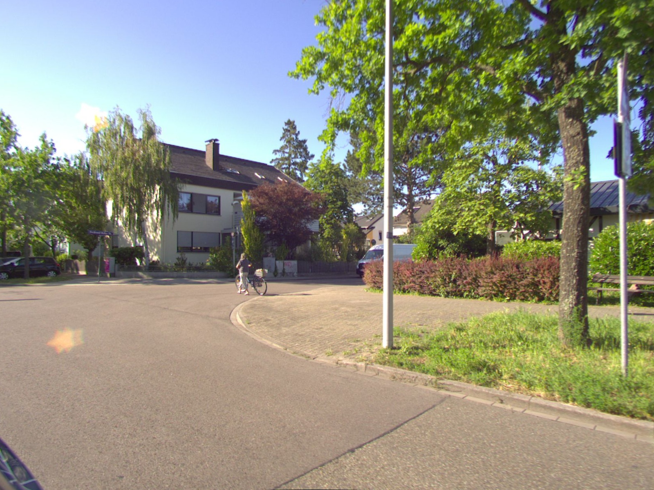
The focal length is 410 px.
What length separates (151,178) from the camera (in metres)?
22.8

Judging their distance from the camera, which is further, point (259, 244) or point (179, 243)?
point (179, 243)

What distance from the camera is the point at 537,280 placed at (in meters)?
11.1

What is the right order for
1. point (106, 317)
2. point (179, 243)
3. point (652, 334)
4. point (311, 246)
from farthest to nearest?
point (311, 246)
point (179, 243)
point (106, 317)
point (652, 334)

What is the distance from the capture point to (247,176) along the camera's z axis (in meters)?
35.8

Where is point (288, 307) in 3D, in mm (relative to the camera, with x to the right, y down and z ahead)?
(-1100, 1744, 11711)

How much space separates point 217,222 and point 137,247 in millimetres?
6273

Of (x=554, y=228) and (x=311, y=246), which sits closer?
(x=554, y=228)

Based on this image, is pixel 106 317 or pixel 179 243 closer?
pixel 106 317

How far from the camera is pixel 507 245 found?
48.6ft

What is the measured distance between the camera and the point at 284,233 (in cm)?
2751

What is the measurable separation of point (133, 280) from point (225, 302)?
13.2 metres

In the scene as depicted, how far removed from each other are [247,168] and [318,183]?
13.5 m

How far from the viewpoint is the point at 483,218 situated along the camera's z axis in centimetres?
1523

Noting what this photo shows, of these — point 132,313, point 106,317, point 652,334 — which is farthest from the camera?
point 132,313

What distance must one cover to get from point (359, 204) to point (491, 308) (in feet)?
95.7

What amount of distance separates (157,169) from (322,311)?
1683cm

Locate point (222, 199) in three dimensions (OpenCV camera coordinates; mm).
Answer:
(-8052, -3383, 31128)

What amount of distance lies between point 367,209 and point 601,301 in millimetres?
31464

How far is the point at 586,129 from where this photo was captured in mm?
5832

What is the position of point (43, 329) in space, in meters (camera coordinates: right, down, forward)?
(-5.82, 1.69, 8.25)

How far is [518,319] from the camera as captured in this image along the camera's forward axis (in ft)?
26.5

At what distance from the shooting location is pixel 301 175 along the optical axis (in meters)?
58.7
